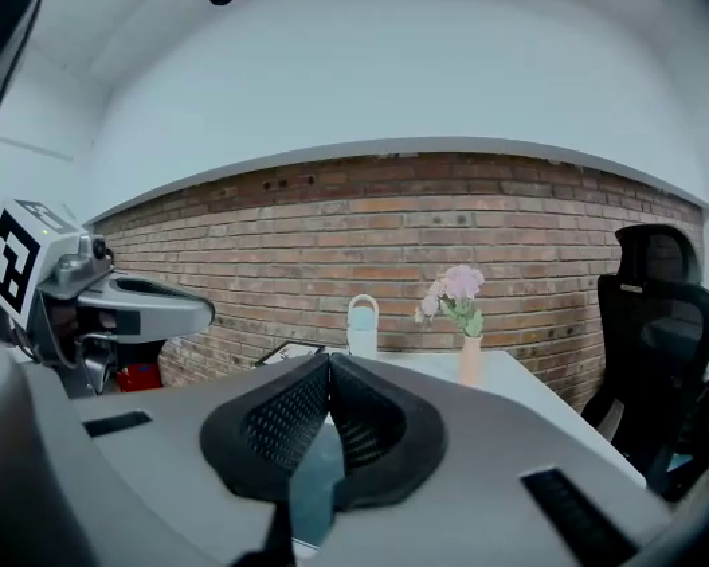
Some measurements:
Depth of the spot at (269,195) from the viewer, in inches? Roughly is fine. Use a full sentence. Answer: The camera sees the spot at (269,195) at a depth of 28 inches.
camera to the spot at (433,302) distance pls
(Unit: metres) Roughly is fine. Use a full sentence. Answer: The spot at (433,302) is at a depth of 0.47 metres.
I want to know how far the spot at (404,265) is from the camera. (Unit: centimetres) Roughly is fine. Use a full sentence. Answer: The range from the camera to the spot at (404,265) is 67 centimetres.
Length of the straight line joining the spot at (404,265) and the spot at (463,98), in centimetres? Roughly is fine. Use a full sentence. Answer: In the real scene, the spot at (404,265) and the spot at (463,98) are separated by 59 centimetres, point to point.
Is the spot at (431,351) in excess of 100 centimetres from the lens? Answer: No.
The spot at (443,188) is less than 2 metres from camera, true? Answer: Yes.
